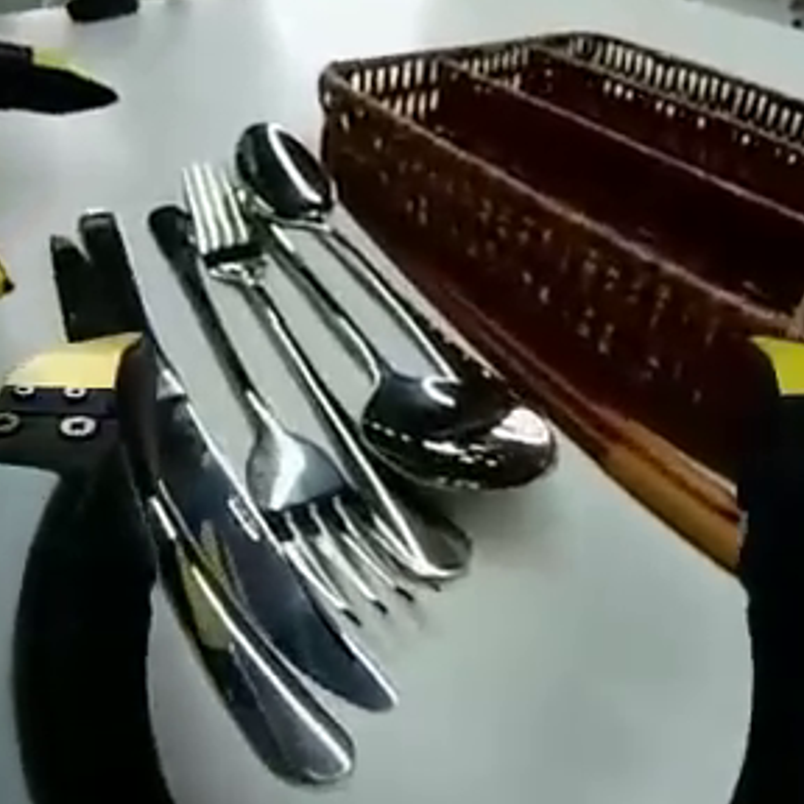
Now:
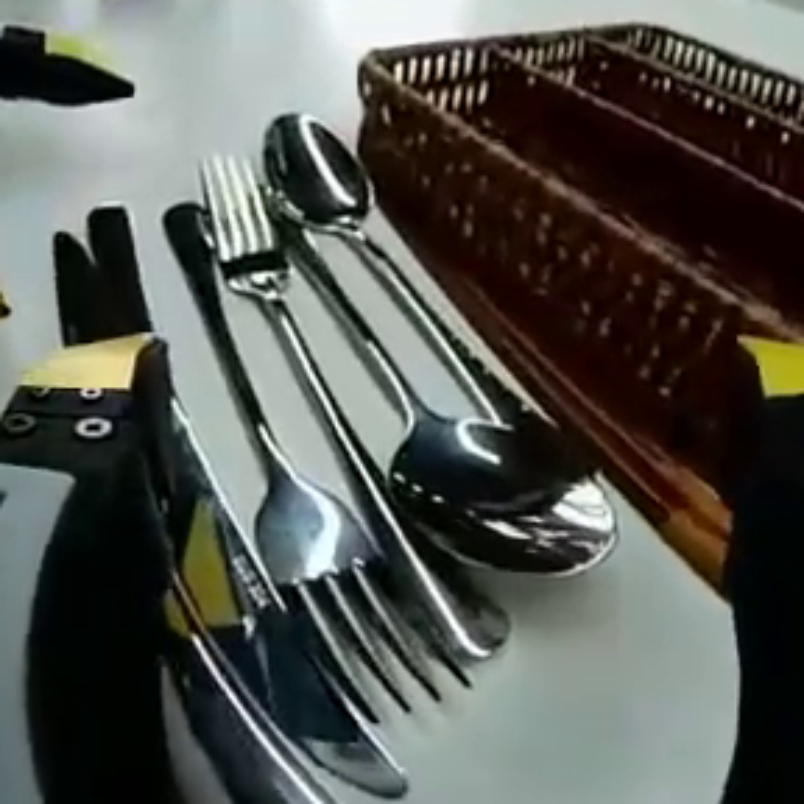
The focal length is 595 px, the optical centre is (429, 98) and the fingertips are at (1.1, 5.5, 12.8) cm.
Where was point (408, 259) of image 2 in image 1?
[370, 246]
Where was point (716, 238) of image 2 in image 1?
[649, 217]
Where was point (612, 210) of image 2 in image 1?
[555, 198]
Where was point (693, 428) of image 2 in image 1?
[629, 378]
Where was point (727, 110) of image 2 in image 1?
[664, 106]
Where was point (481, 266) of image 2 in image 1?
[435, 250]
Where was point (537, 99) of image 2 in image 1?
[484, 103]
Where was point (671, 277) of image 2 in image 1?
[602, 248]
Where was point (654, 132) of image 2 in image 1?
[591, 128]
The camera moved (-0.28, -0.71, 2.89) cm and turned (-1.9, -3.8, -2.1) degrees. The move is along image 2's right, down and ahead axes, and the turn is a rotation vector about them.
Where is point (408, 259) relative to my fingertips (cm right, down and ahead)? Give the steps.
Match in image 1: (370, 246)
Lens distortion: small
With the camera's turn undone = (370, 246) rotated by (1.9, 3.8, 2.1) degrees = (405, 223)
Disparity in y = 223 − 259 = -36 px
Pixels from centre = 223 − 98 = 125 px
Depth = (focal length × move down − pixels from centre × move ahead) / disparity = (595 × (-0.71) − 125 × 2.89) / (-36) = (-422.45 − 361.25) / (-36) = -783.7 / (-36) = 21.8 cm
Right of the camera ≈ -0.8 cm
Down from the camera ≈ 6.1 cm
Offset = (right, down, depth) − fingertips = (-0.8, 6.1, 21.8) − (1.1, 5.5, 12.8) = (-1.9, 0.6, 9.0) cm
Is that point where the fingertips would close? no
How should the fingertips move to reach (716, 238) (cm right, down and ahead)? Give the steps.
Match in image 1: (649, 217)
Lens distortion: too large to triangulate
Depth by eye ≈ 22.0 cm
Right of the camera ≈ 11.8 cm
Down from the camera ≈ 5.8 cm
Offset = (right, down, depth) − fingertips = (11.8, 5.8, 22.0) − (1.1, 5.5, 12.8) = (10.7, 0.3, 9.2) cm
Is that point where the fingertips would close? no
